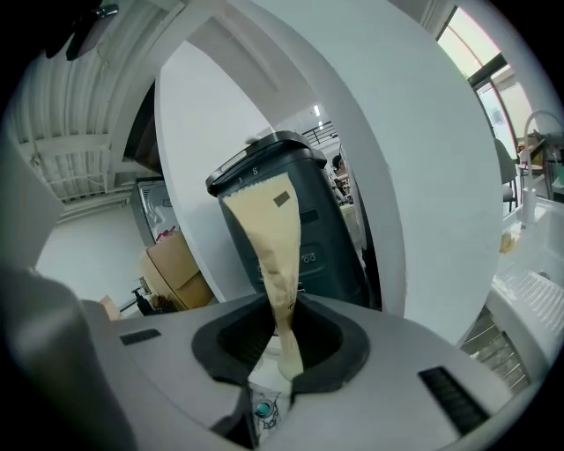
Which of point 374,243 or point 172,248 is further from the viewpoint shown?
point 172,248

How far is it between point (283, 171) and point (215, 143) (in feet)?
2.94

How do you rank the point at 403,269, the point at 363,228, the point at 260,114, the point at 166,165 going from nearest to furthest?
the point at 403,269 < the point at 166,165 < the point at 363,228 < the point at 260,114

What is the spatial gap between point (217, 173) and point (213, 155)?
23.78 inches

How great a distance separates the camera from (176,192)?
59.1 centimetres

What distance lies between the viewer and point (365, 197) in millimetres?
279

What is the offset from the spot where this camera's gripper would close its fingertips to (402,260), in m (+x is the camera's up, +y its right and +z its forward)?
(0.008, 0.164, 0.033)

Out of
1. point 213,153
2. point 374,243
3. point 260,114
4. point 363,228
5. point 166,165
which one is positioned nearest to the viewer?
point 374,243

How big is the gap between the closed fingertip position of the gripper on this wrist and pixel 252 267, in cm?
56.4

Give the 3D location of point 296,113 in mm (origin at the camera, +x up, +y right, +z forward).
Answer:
(4454, 499, 4283)

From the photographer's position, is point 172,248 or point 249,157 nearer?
point 249,157

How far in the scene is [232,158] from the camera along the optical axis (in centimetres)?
44.6

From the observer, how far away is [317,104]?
4.00m

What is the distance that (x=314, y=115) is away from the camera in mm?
4305

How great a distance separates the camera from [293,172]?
47.1cm

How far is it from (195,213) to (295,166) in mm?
601

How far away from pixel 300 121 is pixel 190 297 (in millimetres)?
6134

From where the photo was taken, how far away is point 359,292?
0.52 m

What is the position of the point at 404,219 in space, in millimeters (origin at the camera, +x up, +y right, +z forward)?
(7, 133, 116)

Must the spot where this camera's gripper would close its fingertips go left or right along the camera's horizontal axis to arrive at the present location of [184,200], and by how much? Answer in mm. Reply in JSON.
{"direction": "left", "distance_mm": 538}

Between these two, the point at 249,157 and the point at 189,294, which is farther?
the point at 189,294

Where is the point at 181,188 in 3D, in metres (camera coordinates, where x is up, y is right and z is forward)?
(0.215, -0.570, 0.624)

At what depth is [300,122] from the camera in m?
4.52

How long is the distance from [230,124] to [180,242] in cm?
136.3

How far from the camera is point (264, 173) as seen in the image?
49.2cm

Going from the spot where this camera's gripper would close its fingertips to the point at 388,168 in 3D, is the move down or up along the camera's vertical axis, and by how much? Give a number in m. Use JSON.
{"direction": "up", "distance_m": 0.113}

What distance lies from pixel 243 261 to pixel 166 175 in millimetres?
670
